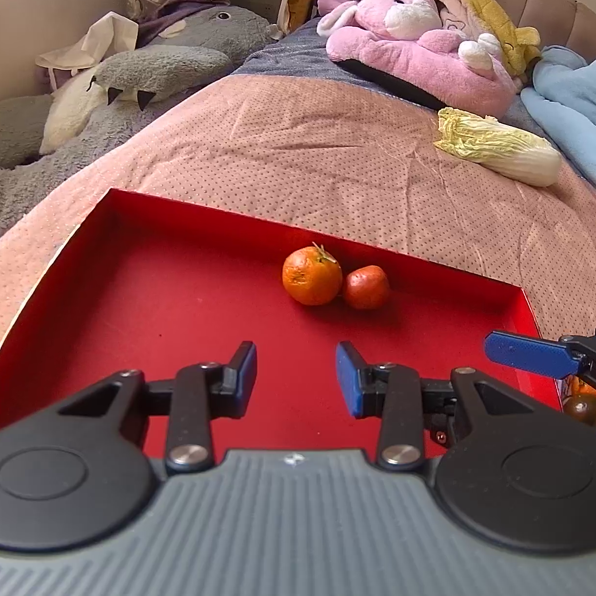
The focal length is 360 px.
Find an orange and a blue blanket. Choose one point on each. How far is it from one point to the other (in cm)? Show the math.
Orange: pixel (310, 271), depth ~ 22.3 cm
Blue blanket: pixel (589, 136), depth ~ 54.2 cm
Offset in the image plane ~ 67.0 cm
Depth offset = 54.2 - 22.3 = 31.9 cm
Total distance = sqrt(offset in the image plane**2 + depth offset**2) = sqrt(67.0**2 + 31.9**2) = 74.2 cm
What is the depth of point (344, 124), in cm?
43.9
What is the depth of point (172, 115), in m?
0.410
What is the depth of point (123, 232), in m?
0.241
